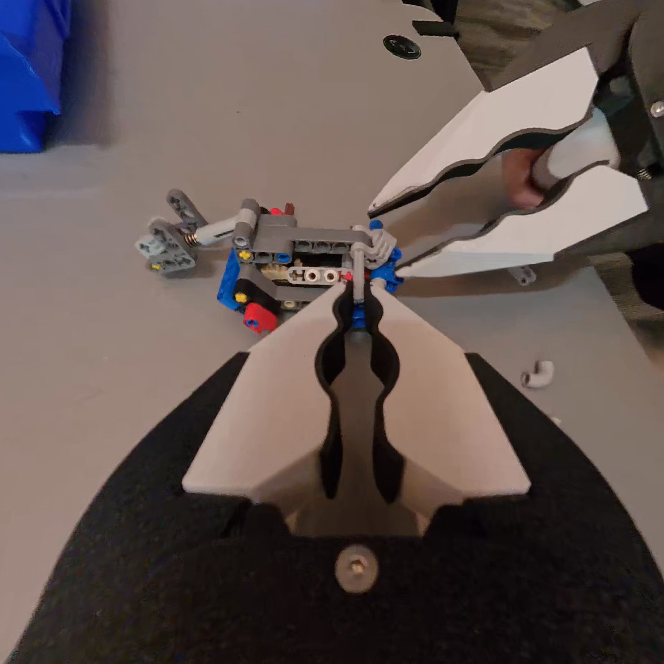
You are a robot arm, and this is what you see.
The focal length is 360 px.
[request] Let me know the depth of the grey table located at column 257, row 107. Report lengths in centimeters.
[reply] 23.9 centimeters
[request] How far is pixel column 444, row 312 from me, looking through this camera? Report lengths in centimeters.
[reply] 19.3 centimeters
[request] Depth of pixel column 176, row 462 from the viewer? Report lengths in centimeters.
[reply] 7.2 centimeters
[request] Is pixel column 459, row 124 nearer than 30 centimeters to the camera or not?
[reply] yes
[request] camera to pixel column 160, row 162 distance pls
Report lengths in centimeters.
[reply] 20.6 centimeters
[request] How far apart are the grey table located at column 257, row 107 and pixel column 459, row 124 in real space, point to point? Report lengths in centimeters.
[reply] 15.9 centimeters
